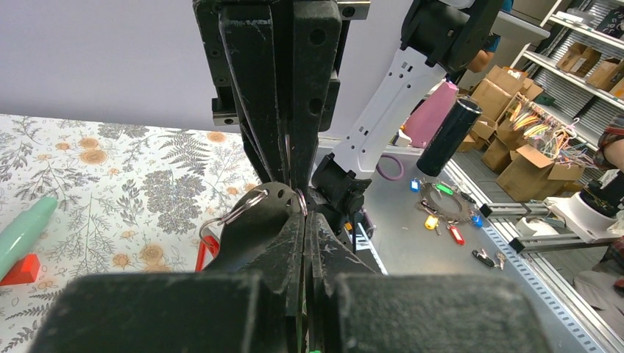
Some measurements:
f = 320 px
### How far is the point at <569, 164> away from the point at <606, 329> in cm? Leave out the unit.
251.1

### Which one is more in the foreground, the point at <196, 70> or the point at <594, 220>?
point at <196, 70>

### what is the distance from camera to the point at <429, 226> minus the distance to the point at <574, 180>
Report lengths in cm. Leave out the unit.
-204.8

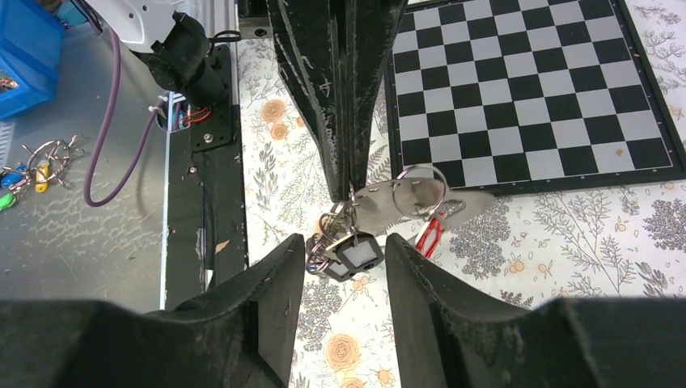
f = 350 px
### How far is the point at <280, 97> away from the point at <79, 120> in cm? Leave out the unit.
39.1

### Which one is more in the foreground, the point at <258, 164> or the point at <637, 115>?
point at <637, 115>

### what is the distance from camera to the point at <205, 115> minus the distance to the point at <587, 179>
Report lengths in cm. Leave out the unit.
16.6

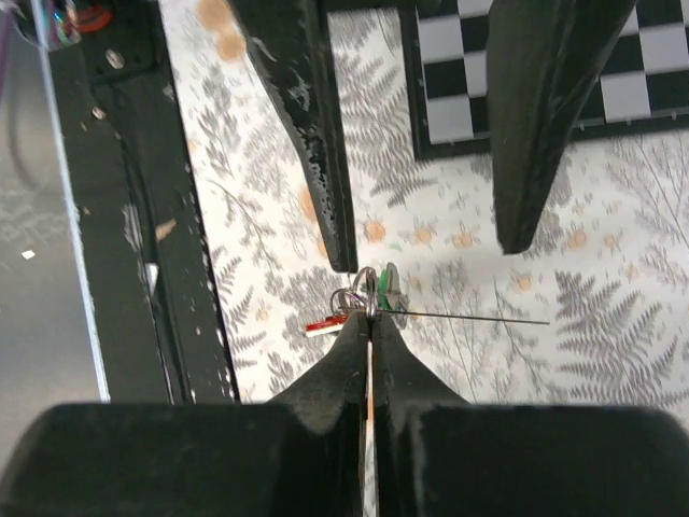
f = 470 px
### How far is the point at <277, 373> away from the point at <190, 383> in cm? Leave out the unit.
8.3

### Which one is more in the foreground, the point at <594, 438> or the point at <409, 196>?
point at <594, 438>

